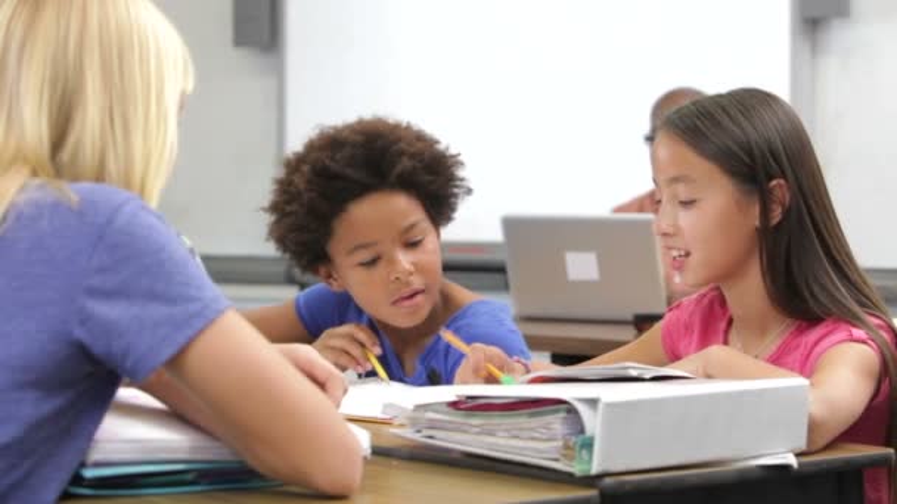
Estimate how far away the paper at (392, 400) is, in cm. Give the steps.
Endpoints: (348, 387), (453, 397)
Actual span ~ 10.2 cm
Apparent span = sqrt((453 - 348)**2 + (397 - 387)**2) = 105 px
Focal length ~ 2730 px
Distance from the camera = focal length * actual span / apparent span = 2730 * 10.2 / 105 = 265.2 cm
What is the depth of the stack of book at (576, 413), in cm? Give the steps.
Endpoints: (397, 431), (807, 398)
Actual span ~ 34.9 cm
Apparent span = sqrt((807 - 397)**2 + (431 - 398)**2) = 411 px
Distance from the camera = focal length * actual span / apparent span = 2730 * 34.9 / 411 = 231.8 cm
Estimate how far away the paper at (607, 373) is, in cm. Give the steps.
Endpoints: (519, 379), (695, 377)
Actual span ~ 15.5 cm
Apparent span = sqrt((695 - 519)**2 + (379 - 377)**2) = 176 px
Distance from the camera = focal length * actual span / apparent span = 2730 * 15.5 / 176 = 240.4 cm
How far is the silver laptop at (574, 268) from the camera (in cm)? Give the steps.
Endpoints: (506, 270), (663, 269)
Actual span ~ 23.3 cm
Apparent span = sqrt((663 - 506)**2 + (270 - 269)**2) = 157 px
Distance from the camera = focal length * actual span / apparent span = 2730 * 23.3 / 157 = 405.2 cm
